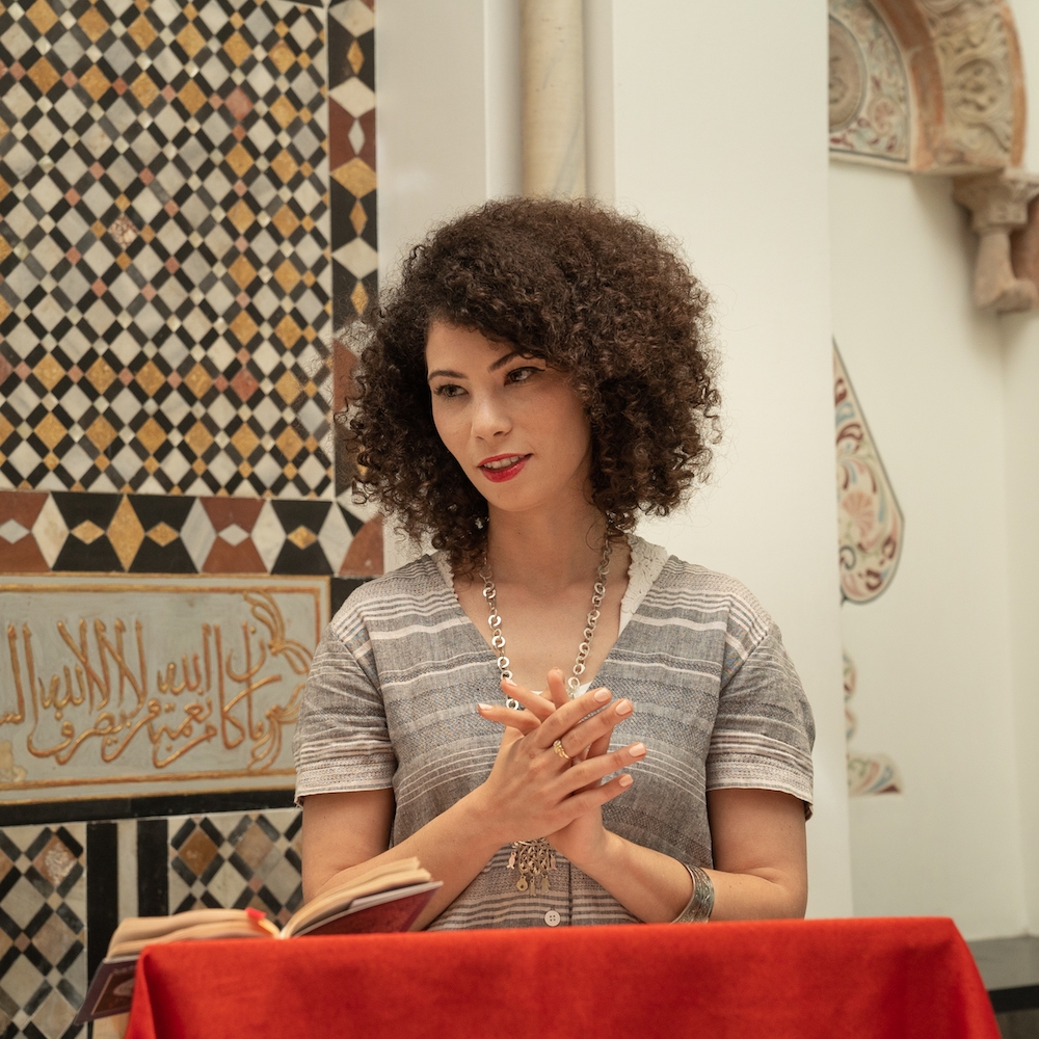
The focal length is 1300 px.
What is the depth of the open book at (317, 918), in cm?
120.9
